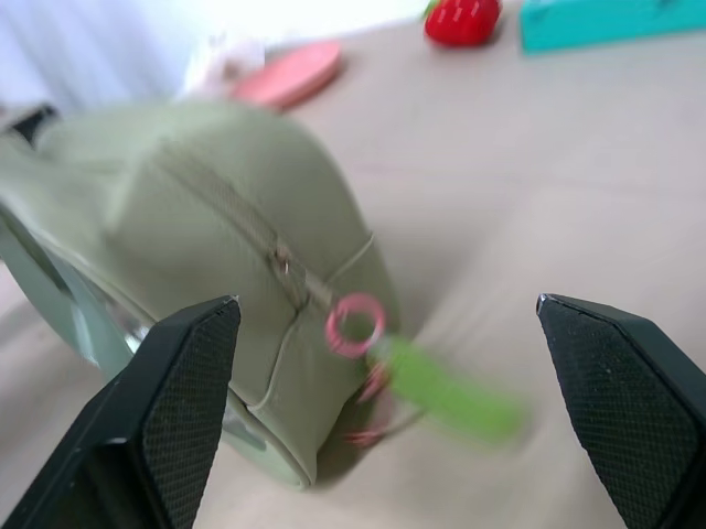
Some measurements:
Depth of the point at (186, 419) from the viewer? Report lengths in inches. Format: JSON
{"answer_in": 2.7}
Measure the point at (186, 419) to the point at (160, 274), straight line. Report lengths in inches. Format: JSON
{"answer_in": 2.5}
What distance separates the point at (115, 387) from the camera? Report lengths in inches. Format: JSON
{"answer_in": 2.5}
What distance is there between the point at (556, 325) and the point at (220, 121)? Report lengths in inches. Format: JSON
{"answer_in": 4.9}
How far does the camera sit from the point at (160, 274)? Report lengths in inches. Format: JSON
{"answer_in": 4.8}
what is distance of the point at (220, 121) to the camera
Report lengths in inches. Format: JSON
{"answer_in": 5.9}
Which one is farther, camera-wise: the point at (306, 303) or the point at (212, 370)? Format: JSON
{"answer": "point at (306, 303)"}
